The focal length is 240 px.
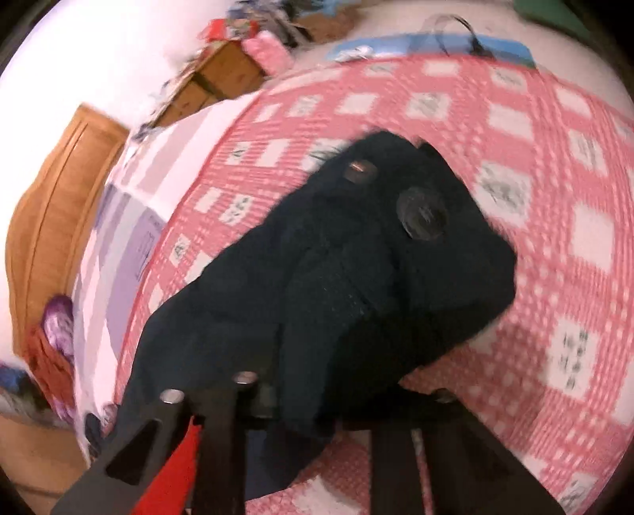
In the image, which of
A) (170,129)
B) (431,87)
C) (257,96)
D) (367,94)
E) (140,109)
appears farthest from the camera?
(140,109)

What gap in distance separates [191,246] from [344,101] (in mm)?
266

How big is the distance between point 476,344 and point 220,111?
2.037 ft

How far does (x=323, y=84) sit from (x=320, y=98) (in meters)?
0.043

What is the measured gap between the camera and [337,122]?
230 mm

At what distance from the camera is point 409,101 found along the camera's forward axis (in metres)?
0.190

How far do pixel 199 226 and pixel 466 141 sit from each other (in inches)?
12.36

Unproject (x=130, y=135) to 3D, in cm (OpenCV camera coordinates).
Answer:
(-115.3, -84.1, 107.3)

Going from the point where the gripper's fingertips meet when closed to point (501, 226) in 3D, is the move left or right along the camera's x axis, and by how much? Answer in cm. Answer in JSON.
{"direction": "right", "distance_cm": 12.3}

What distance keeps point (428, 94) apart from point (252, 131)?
0.255 m

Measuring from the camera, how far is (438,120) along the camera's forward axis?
0.548 ft

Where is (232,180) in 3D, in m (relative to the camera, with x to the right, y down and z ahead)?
(-0.102, -0.113, 0.294)

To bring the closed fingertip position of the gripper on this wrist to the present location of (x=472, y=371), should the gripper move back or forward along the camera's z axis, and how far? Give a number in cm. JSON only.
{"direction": "back", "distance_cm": 2.4}

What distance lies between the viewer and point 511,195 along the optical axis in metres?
0.118

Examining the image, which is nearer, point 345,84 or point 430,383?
point 430,383

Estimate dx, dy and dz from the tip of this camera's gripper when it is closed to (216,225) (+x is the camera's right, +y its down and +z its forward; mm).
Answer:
(-113, -86, 144)

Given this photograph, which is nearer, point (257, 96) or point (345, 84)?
point (345, 84)

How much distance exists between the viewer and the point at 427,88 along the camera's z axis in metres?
0.184

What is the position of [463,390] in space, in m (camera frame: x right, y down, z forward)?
(0.087, 0.070, 0.104)

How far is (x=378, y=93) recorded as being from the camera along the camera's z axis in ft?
0.712

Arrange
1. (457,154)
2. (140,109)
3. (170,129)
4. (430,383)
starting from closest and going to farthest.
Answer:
1. (430,383)
2. (457,154)
3. (170,129)
4. (140,109)

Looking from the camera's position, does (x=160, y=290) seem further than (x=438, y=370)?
Yes

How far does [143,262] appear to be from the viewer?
38.1cm

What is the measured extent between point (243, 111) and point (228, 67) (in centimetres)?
135.1

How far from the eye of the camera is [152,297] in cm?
31.3

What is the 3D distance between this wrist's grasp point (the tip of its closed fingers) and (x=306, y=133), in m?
0.224

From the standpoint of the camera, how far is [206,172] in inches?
13.86
